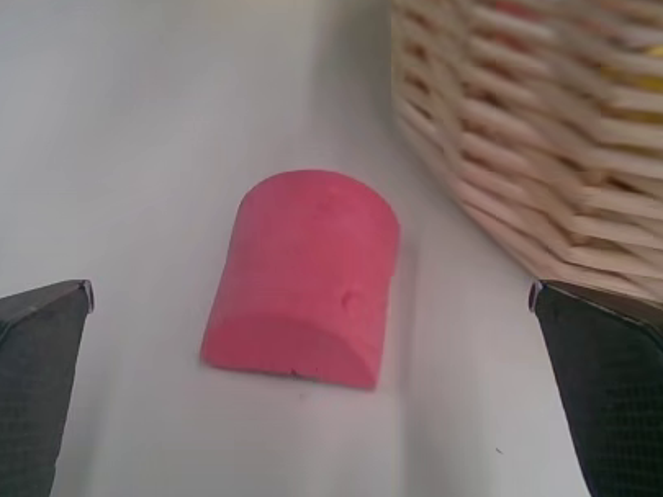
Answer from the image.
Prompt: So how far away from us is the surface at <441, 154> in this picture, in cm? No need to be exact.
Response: About 18 cm

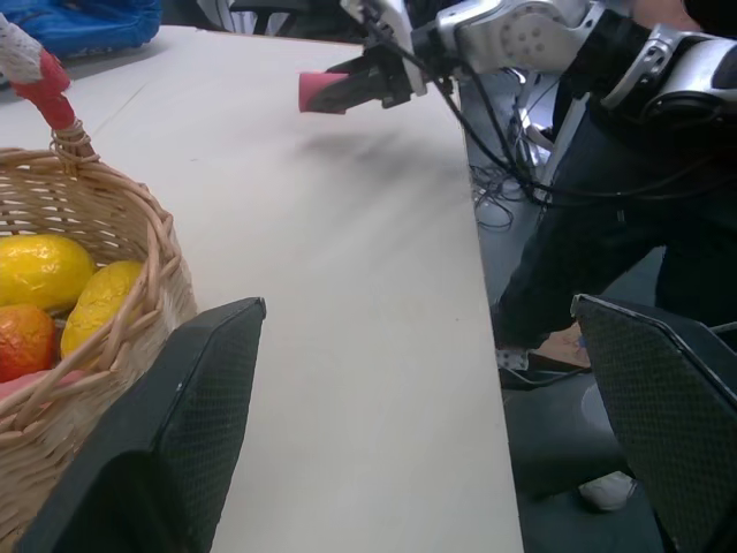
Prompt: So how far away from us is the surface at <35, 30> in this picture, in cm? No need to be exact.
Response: About 53 cm

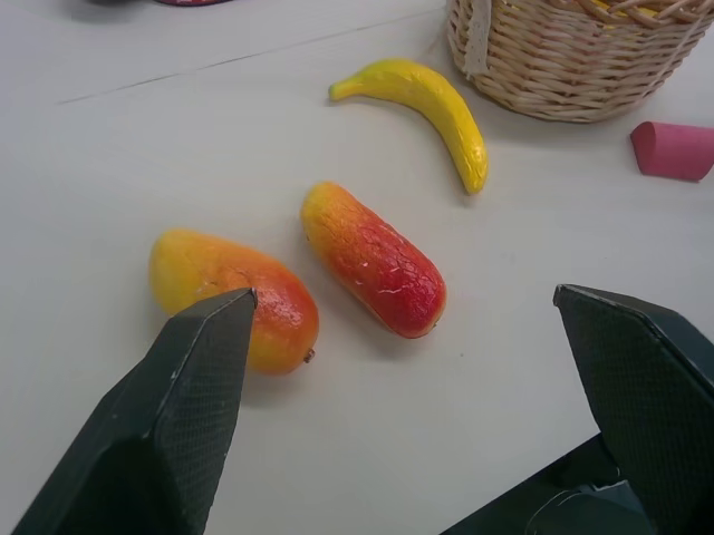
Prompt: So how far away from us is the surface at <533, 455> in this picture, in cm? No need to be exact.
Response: About 23 cm

